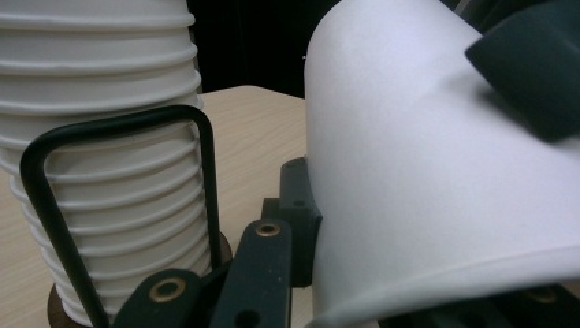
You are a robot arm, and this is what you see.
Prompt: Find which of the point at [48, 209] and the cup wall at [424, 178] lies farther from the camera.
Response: The point at [48, 209].

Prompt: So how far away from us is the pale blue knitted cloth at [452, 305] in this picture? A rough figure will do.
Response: Not found.

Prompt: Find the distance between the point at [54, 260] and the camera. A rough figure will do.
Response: Approx. 0.14 m.

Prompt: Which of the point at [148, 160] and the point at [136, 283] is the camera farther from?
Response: The point at [136, 283].

